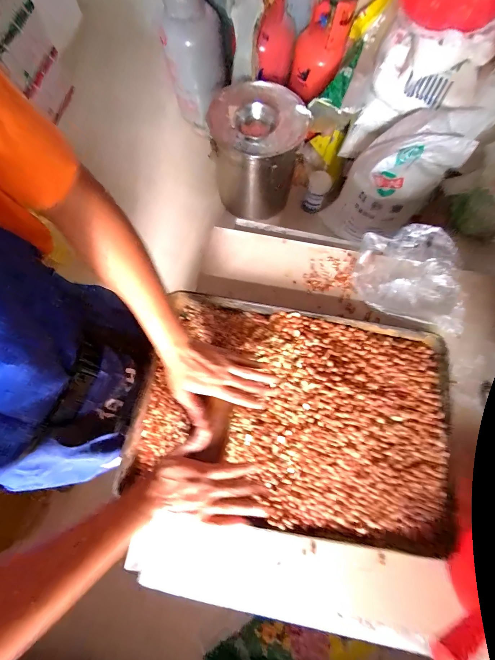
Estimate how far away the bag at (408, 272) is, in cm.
62.2
